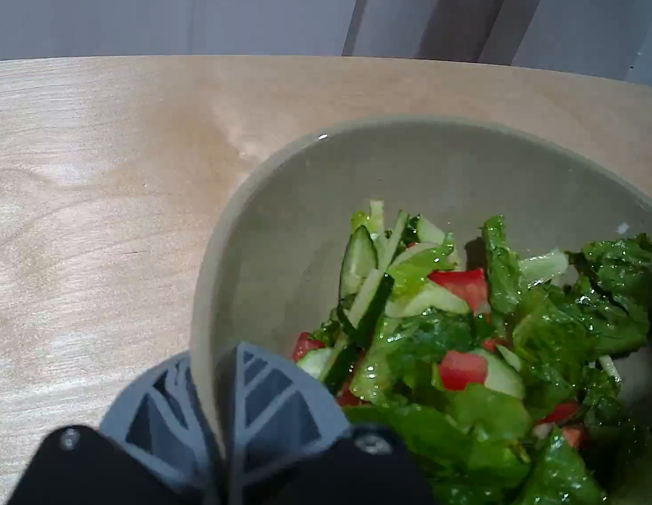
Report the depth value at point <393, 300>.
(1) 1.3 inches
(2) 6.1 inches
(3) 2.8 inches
2
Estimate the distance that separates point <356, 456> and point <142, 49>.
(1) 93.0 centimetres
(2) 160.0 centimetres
2
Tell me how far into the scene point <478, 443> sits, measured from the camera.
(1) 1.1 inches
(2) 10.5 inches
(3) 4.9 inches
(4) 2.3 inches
3
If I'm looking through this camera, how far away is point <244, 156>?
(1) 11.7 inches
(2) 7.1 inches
1
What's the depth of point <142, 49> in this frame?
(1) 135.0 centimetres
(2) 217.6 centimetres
1
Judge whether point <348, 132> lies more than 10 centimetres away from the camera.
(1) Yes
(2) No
1
